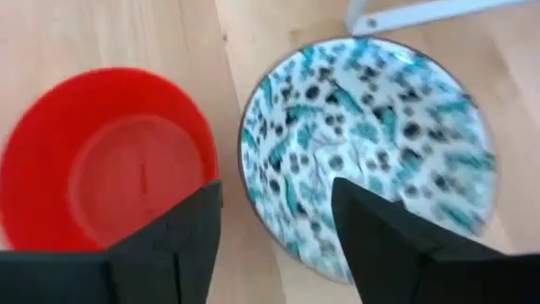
Hit the red bowl located at (110,154) from its right side, as seen in the image: would it move toward the picture's middle?
no
Suppose the red bowl located at (110,154) moved straight down the image without any sideways drift. Would it end up in the left half of the frame?
yes
